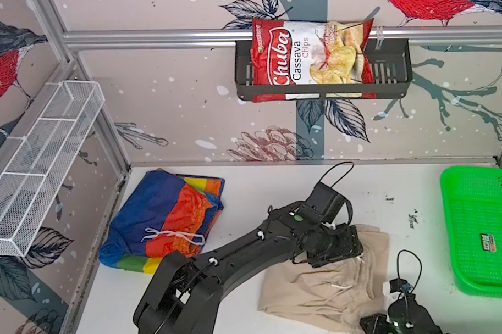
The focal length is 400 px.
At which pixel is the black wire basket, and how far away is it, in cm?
(393, 78), 97.2 cm
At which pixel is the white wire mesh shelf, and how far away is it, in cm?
(62, 113), 92.2 cm
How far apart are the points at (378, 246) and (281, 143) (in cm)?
44.9
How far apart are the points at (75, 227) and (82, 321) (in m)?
0.24
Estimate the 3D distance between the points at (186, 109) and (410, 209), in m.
0.70
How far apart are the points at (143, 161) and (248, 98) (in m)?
0.52
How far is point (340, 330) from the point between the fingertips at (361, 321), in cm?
5.7
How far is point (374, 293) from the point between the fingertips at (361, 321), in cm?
7.4
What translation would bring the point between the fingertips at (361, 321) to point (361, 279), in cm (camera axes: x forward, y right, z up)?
0.5, 0.1, 9.5
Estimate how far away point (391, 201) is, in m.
1.16
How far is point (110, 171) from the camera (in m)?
1.25
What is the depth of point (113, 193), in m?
1.24
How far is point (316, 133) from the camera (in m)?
1.22
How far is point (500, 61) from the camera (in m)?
1.05
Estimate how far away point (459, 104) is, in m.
1.16
